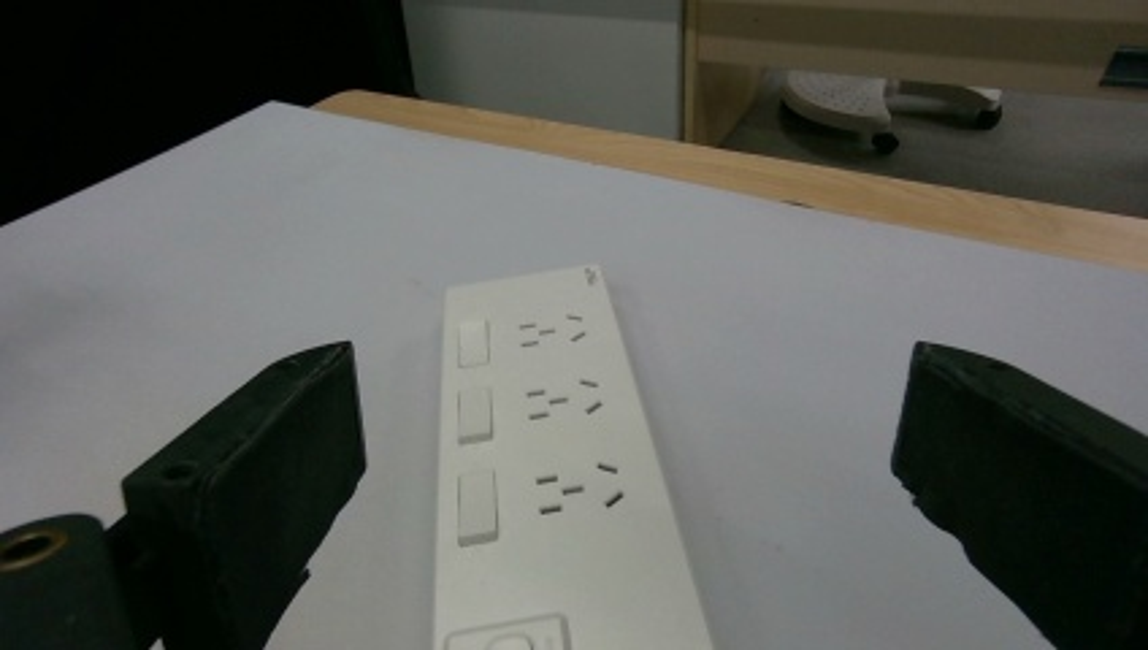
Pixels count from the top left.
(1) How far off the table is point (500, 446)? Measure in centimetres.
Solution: 2.4 cm
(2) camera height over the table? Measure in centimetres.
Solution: 21.4 cm
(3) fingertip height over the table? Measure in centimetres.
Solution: 13.3 cm
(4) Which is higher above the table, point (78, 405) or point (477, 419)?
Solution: point (477, 419)
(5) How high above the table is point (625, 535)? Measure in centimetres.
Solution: 2.4 cm
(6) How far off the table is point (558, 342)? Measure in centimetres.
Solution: 2.4 cm
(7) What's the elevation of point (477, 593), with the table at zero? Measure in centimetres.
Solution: 2.4 cm
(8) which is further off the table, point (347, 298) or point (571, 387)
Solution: point (571, 387)
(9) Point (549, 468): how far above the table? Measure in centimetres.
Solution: 2.4 cm
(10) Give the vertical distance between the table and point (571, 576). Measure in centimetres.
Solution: 2.4 cm
